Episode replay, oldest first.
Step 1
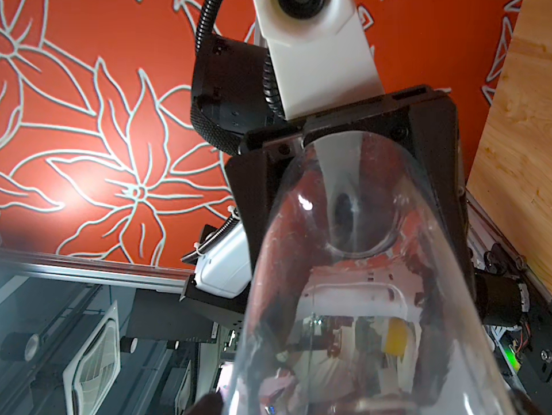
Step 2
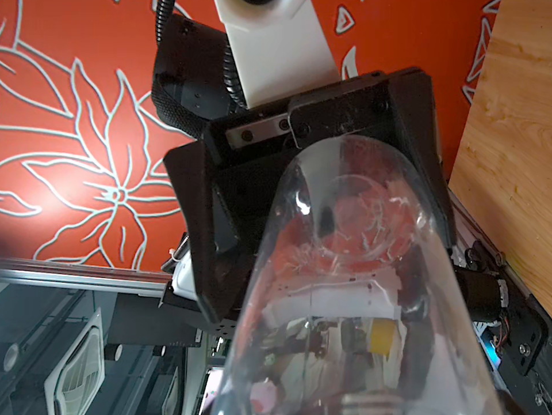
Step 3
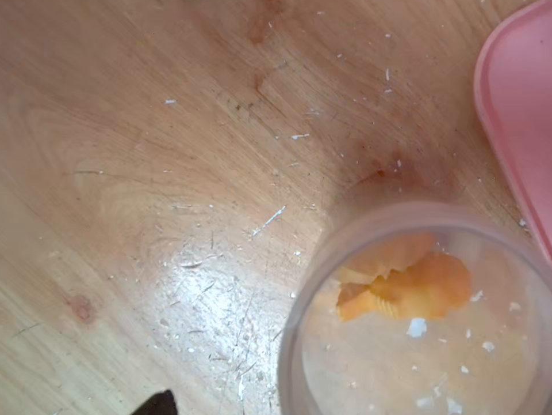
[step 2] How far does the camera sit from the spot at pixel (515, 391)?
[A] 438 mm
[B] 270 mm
A
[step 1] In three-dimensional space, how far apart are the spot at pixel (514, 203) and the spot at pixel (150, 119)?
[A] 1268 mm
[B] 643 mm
B
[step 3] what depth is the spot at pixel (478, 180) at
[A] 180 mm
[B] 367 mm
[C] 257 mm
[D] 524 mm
A
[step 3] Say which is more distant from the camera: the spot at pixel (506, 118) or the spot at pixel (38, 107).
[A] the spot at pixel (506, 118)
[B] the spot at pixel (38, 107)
B
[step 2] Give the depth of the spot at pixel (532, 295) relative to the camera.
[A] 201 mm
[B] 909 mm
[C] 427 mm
C
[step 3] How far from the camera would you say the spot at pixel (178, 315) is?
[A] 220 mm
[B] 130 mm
A
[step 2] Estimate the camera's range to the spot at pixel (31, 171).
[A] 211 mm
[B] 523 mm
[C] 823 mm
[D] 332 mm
C
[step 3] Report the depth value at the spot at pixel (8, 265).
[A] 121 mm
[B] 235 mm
B
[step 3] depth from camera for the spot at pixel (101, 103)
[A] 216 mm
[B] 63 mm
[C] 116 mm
A
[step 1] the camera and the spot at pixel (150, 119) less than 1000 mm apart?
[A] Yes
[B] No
A
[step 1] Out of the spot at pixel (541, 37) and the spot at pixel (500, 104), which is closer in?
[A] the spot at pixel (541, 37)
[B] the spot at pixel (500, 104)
A
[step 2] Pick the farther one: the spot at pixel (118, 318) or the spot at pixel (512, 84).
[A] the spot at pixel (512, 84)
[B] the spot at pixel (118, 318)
B
